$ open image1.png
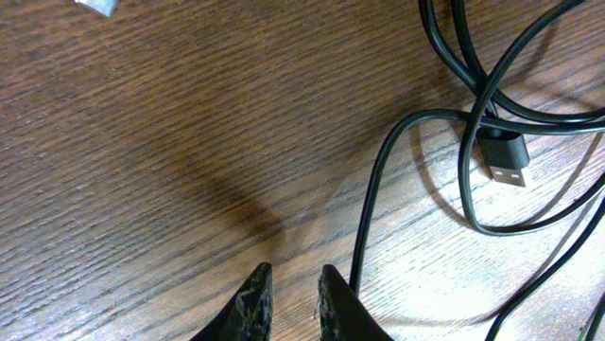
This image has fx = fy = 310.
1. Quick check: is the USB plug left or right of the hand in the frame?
right
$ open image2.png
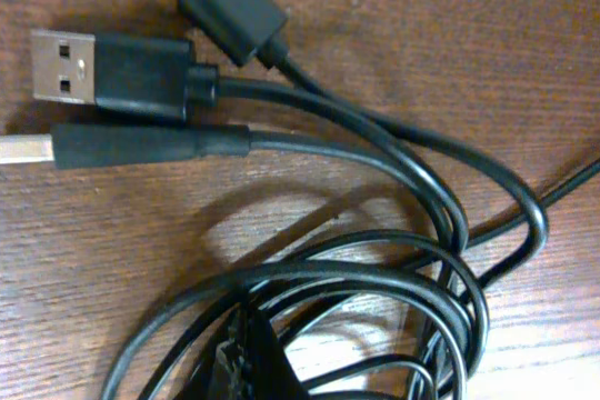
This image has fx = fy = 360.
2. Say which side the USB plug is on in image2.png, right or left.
left
